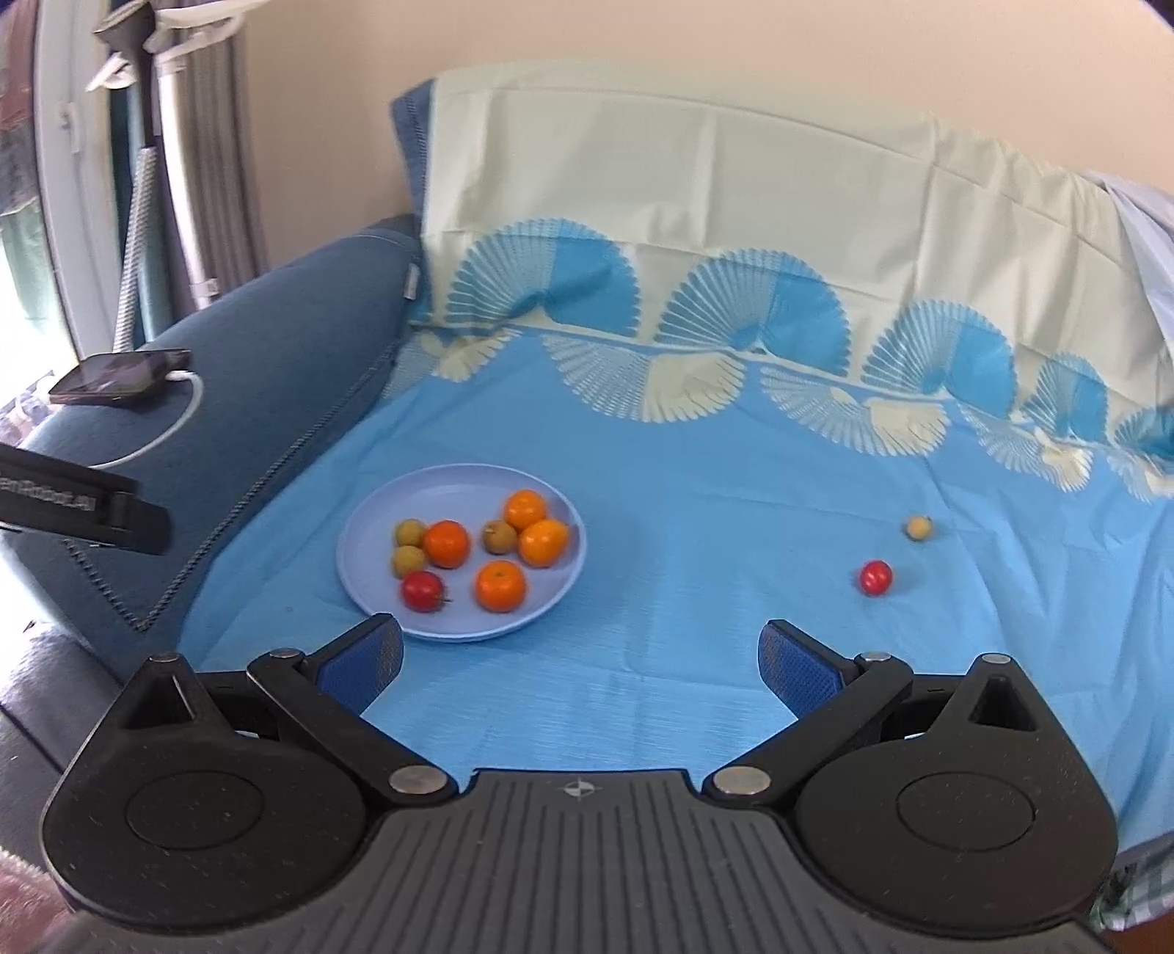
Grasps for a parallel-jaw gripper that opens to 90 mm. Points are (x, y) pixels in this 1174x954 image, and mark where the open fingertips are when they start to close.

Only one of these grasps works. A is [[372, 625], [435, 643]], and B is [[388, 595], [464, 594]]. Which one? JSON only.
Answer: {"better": "B", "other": "misses"}

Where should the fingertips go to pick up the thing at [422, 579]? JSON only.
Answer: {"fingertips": [[395, 597], [456, 596]]}

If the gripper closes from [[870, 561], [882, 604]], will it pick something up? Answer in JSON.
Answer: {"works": true}

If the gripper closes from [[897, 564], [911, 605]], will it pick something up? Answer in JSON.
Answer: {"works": false, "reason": "misses"}

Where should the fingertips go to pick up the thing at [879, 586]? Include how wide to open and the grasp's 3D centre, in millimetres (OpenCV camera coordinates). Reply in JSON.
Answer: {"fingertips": [[849, 569], [897, 595]], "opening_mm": 49, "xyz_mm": [244, 75, 410]}

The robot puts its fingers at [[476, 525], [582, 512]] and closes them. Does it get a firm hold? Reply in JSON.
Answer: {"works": true}

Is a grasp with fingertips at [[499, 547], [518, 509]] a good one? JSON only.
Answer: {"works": false, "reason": "too_narrow"}

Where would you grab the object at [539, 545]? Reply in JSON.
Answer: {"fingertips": [[481, 558], [589, 533]]}

